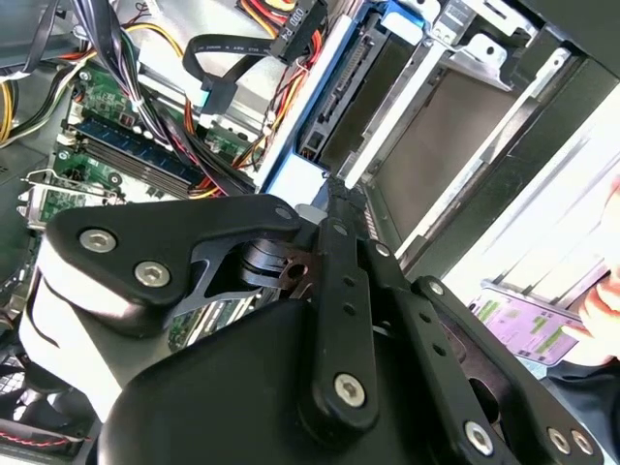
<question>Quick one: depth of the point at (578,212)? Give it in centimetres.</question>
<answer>Estimated at 37.3 cm.</answer>
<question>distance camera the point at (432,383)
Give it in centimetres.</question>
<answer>Its depth is about 7.4 cm.</answer>
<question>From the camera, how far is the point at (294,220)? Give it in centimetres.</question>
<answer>It's 11.4 cm away.</answer>
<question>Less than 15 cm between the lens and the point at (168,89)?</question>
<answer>No.</answer>
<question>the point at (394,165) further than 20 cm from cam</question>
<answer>Yes.</answer>
